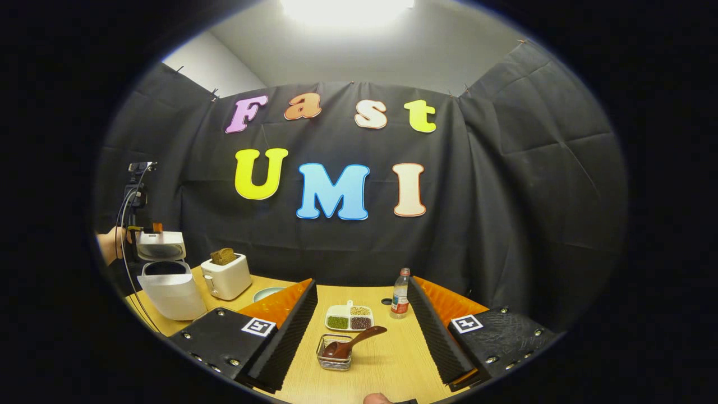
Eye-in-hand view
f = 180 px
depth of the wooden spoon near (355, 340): 255 millimetres
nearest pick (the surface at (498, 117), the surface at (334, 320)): the surface at (334, 320)
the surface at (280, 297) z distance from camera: 104 millimetres
